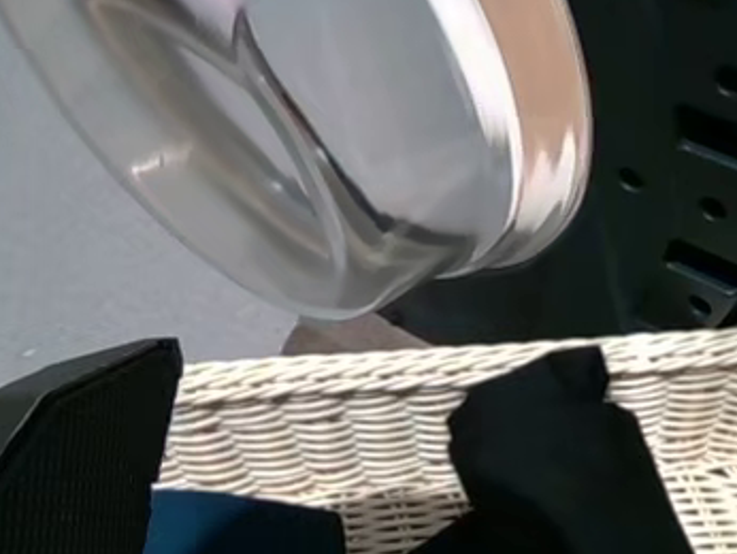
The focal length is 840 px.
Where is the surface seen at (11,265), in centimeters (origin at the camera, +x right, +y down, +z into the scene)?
(-39.7, -1.3, 98.2)

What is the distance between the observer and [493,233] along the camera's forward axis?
1.073 ft

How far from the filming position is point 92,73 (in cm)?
38.9

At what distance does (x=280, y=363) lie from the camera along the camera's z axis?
1.053ft

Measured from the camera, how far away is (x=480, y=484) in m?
0.312

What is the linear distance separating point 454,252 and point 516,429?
73mm

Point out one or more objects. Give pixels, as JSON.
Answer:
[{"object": "round clear-glass door", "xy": [277, 52]}]

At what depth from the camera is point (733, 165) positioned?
258mm

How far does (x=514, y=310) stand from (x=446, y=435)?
99 mm

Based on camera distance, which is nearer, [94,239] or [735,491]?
[735,491]

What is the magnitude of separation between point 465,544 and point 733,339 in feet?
0.433

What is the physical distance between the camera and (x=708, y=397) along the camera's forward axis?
1.077ft

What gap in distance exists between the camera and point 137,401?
0.312ft

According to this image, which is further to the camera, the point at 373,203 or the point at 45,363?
the point at 45,363

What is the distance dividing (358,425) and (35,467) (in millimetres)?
255

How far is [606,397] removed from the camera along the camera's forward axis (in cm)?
32.2

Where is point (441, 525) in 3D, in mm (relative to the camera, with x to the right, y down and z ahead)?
(30, 101, 338)
